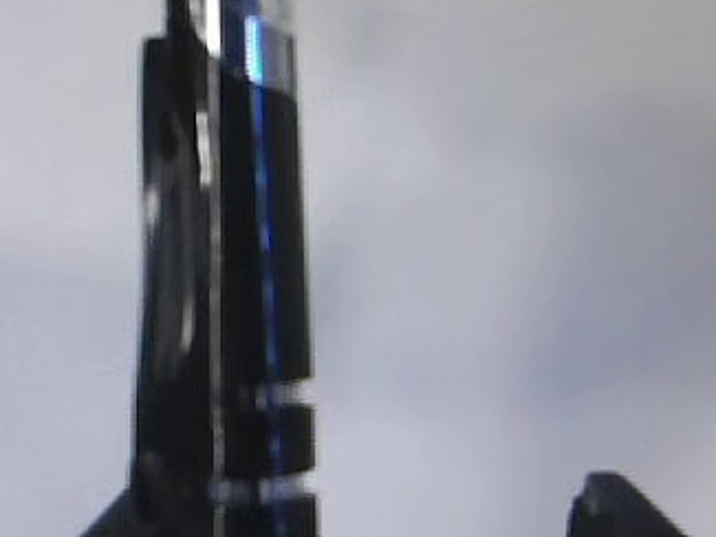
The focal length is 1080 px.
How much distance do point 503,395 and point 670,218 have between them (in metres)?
0.086

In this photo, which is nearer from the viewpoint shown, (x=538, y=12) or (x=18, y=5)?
(x=538, y=12)

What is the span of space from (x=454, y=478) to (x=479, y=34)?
164mm

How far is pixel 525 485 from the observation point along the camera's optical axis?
1.242ft

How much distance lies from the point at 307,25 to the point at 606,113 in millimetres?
118

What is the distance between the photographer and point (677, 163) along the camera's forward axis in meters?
0.386

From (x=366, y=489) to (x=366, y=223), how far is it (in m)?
0.097

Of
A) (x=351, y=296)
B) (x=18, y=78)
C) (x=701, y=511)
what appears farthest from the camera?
(x=18, y=78)

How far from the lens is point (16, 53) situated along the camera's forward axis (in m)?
0.436

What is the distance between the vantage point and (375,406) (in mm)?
391

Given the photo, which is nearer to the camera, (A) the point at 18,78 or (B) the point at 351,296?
(B) the point at 351,296

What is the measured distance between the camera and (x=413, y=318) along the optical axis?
0.394 meters

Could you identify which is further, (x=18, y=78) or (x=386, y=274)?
(x=18, y=78)

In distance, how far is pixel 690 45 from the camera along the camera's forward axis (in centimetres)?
39.1

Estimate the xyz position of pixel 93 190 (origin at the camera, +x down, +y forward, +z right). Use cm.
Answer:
(-3.0, 42.2, -10.3)

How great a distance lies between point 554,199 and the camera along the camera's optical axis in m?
0.391

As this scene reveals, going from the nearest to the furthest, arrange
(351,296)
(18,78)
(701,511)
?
(701,511)
(351,296)
(18,78)

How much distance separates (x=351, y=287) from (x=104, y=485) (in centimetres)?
11.8

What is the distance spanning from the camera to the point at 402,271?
0.397 metres

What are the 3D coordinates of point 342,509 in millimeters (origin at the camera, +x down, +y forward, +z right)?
(87, 388, -6)

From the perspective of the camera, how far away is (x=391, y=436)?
0.389 metres

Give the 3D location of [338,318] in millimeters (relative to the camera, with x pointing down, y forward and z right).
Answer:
(18, 398, -7)

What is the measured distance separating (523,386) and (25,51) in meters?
0.236
